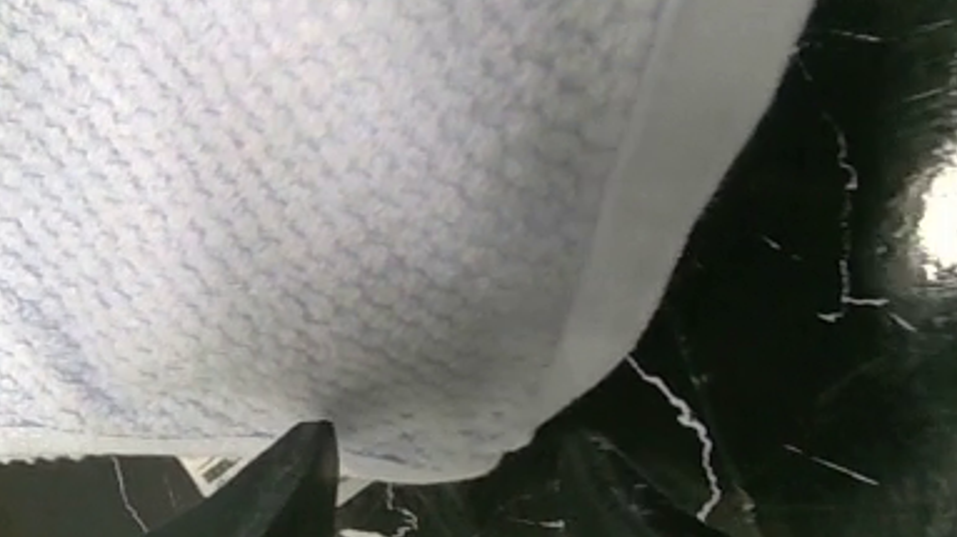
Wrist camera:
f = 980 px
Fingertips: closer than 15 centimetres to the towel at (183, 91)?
yes

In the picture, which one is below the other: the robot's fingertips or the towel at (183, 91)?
the robot's fingertips

